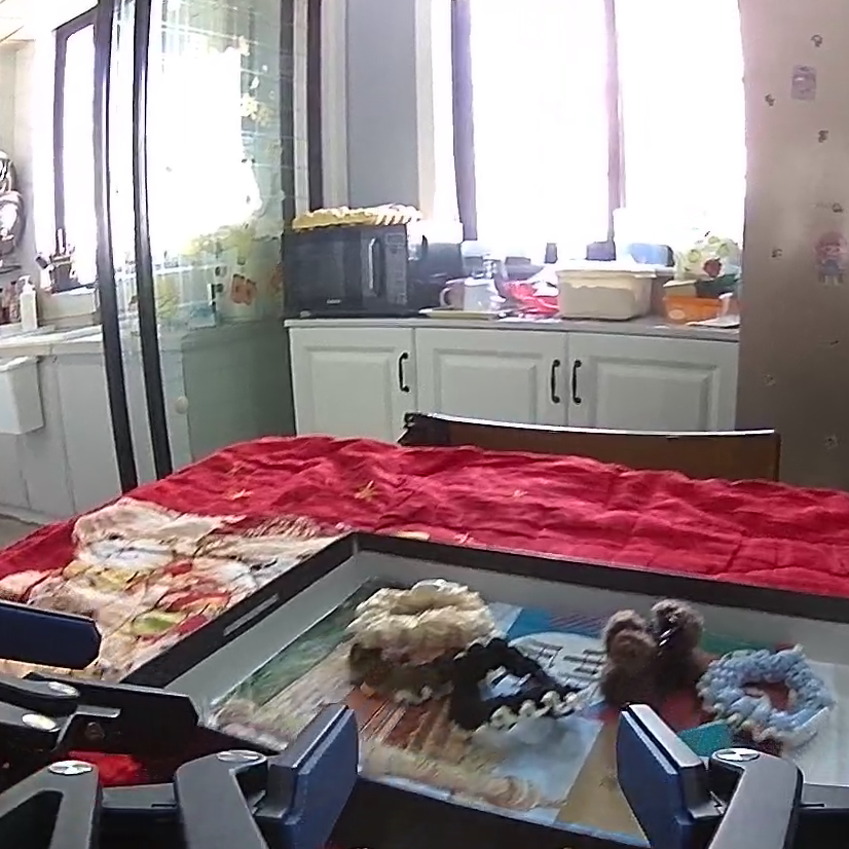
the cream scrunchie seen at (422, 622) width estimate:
6.7 centimeters.
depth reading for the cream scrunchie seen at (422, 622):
36.0 centimeters.
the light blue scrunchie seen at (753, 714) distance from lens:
32.1 centimeters.
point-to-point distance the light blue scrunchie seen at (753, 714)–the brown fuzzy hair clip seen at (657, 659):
5.1 centimeters.
